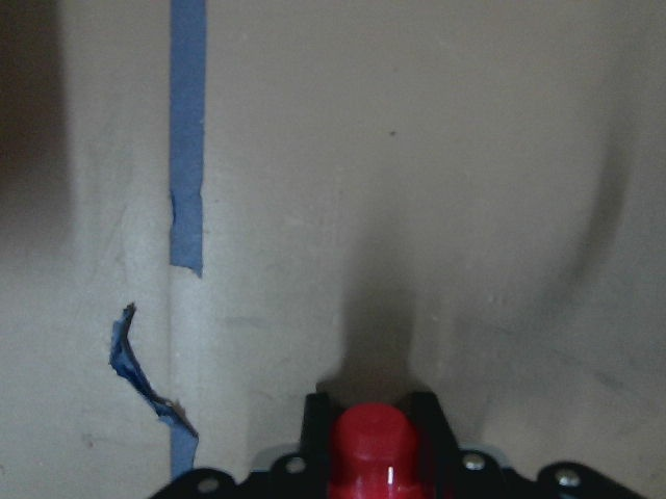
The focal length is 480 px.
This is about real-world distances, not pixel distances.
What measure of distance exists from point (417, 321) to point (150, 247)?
85 millimetres

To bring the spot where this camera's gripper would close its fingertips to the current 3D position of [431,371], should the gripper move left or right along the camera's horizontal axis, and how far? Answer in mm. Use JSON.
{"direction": "right", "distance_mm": 18}

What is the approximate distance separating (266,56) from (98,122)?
53 mm

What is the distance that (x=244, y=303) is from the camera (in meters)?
0.15

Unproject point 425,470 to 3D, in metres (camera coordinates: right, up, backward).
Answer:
(0.025, -0.062, -0.136)

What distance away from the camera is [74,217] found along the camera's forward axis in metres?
0.15

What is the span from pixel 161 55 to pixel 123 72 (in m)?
0.01

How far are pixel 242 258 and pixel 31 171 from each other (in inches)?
2.73

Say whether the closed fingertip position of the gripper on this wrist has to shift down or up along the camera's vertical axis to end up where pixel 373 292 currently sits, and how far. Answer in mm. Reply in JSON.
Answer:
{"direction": "up", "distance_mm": 45}

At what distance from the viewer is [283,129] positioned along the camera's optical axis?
0.446 feet

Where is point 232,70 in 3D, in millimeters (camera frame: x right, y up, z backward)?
(-28, 49, -133)

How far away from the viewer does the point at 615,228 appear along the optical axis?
0.13 meters

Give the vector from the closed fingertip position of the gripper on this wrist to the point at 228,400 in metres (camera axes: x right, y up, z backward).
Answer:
(-0.047, 0.008, 0.000)

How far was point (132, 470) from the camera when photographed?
171mm

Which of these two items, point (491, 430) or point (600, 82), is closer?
point (600, 82)

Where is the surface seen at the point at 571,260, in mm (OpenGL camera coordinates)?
(67, -3, -138)

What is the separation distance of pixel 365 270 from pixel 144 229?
69 millimetres

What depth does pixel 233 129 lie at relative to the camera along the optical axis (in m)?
0.14

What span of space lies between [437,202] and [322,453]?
0.242ft

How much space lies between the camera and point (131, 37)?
0.439 ft

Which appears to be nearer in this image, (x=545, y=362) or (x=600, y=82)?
(x=600, y=82)

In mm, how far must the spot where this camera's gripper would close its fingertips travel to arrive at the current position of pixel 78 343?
100

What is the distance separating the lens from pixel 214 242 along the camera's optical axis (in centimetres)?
14.7

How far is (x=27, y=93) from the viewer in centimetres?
14.0
